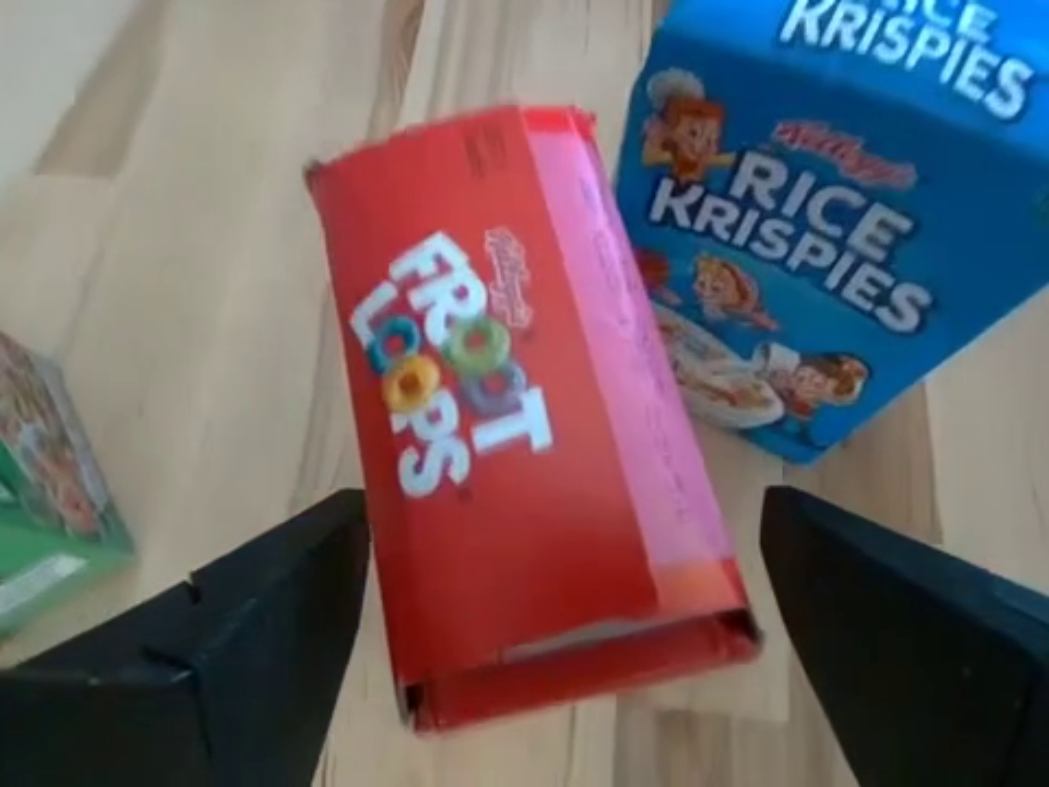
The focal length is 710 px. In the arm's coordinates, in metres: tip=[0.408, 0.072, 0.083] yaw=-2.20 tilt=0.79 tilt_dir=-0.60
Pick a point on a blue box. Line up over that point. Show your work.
Blue box: at (890, 151)
Spot straight below the gripper: (576, 516)
Gap right in the picture ≈ 0.048 m
Gap up in the picture ≈ 0.050 m
Picture right, in the arm's axes = (cos(yaw), sin(yaw)) = (cos(-2.20), sin(-2.20)) = (-0.589, -0.808)
Picture up, in the arm's axes = (-sin(yaw), cos(yaw)) = (0.808, -0.589)
Move = gap right × picture right + gap up × picture up = 0.048 × (-0.589, -0.808) + 0.050 × (0.808, -0.589) = (0.012, -0.068) m
Target = tip + move = (0.408, 0.072) + (0.012, -0.068) = (0.420, 0.004) m
Distance to move = √(0.012² + (-0.068)²) = 0.069 m
Lined up before the move (within 0.02 m)? 0.069 ≥ 0.02, so no
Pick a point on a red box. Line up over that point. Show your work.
Red box: at (564, 597)
Spot straight below the gripper: (576, 516)
Gap right in the picture ≈ -0.004 m
Gap up in the picture ≈ -0.018 m
Picture right, in the arm's axes = (cos(yaw), sin(yaw)) = (cos(-2.20), sin(-2.20)) = (-0.589, -0.808)
Picture up, in the arm's axes = (-sin(yaw), cos(yaw)) = (0.808, -0.589)
Move = gap right × picture right + gap up × picture up = -0.004 × (-0.589, -0.808) + (-0.018) × (0.808, -0.589) = (-0.012, 0.014) m
Target = tip + move = (0.408, 0.072) + (-0.012, 0.014) = (0.396, 0.086) m
Distance to move = √((-0.012)² + 0.014²) = 0.018 m
Lined up before the move (within 0.02 m)? 0.018 < 0.02, so yes
